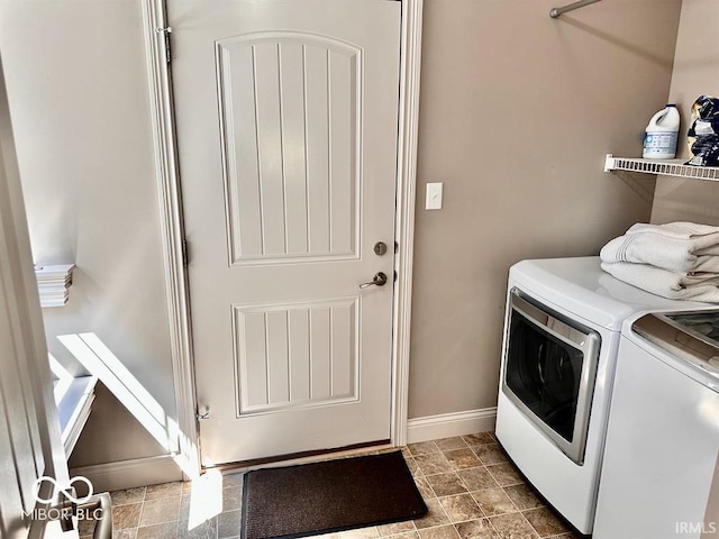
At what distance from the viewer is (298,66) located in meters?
1.93

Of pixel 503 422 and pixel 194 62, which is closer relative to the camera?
pixel 194 62

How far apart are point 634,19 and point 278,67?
1.57 metres

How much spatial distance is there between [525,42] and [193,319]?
1.79m

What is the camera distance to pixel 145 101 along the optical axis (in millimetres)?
1808

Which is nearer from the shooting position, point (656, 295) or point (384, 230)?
point (656, 295)

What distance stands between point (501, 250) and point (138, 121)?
1.59 meters

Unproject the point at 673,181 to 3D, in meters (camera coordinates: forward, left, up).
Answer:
(2.35, -1.45, 0.41)

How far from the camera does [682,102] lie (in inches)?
89.9

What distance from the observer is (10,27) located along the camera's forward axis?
65.4 inches

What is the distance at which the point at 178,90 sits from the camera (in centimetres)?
184

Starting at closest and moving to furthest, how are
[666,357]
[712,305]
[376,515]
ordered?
1. [666,357]
2. [712,305]
3. [376,515]

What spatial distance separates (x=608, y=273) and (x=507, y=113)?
2.58 ft

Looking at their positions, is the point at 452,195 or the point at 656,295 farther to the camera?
the point at 452,195

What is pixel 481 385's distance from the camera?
98.7 inches

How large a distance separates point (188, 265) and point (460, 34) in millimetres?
1425

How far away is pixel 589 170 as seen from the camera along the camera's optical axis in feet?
7.69

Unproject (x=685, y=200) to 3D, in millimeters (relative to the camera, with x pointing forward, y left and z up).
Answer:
(2289, -1465, 310)

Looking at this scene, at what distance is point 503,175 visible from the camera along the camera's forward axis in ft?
7.37

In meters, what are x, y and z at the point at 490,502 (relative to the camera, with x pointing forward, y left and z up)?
(2.09, -0.54, -0.96)

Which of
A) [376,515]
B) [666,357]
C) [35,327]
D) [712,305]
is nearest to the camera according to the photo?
[35,327]

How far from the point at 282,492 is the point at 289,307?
0.78 m

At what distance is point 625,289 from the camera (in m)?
1.84
